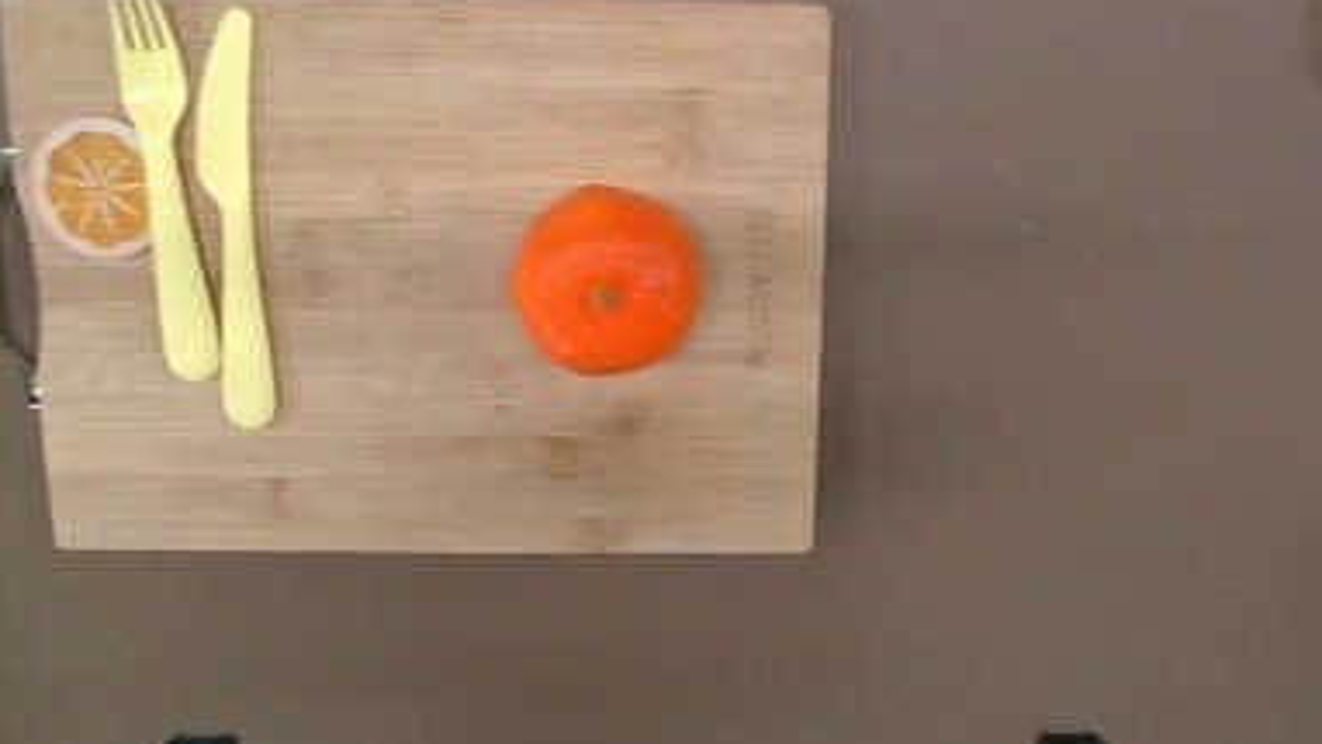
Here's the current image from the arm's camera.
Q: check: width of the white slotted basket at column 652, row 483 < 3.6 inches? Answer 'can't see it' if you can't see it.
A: can't see it
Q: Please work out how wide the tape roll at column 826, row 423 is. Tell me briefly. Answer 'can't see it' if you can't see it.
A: can't see it
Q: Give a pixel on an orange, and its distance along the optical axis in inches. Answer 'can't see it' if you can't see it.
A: column 607, row 275, 19.7 inches
